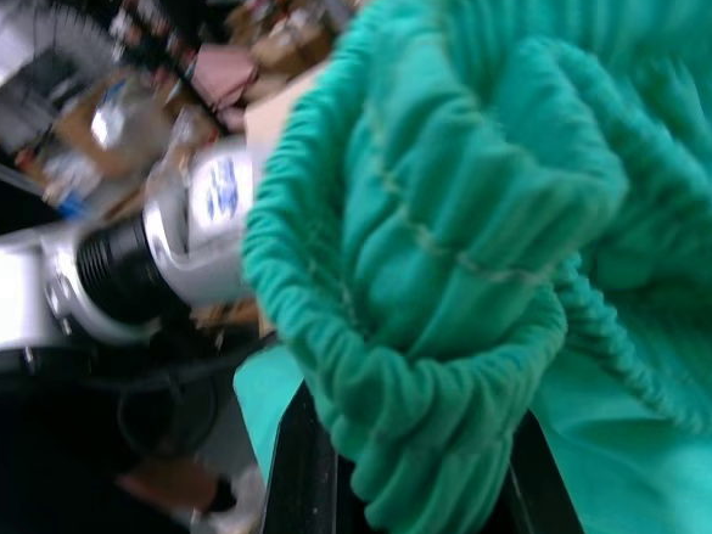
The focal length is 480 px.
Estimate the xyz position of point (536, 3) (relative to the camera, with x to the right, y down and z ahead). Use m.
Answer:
(0.025, -0.037, 0.064)

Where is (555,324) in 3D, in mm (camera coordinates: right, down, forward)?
(26, 7, 62)

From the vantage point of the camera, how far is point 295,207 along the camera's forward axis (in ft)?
0.199

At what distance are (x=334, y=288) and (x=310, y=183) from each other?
0.045 feet

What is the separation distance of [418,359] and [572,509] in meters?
0.026

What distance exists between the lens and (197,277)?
8.32 inches

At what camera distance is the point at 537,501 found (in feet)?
0.190

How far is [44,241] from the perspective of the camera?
23.3 cm

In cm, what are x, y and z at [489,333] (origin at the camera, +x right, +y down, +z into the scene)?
(1.7, 0.8, 5.9)

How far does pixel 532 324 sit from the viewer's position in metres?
0.060

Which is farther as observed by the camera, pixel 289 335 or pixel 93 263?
pixel 93 263

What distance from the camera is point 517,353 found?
5.6 centimetres

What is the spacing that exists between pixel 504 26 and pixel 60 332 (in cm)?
24.1

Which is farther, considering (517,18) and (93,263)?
(93,263)

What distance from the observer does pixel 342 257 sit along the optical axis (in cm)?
6.1

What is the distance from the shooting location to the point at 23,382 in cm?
22.6

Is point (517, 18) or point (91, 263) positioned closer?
point (517, 18)

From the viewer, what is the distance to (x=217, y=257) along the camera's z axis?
0.205 m
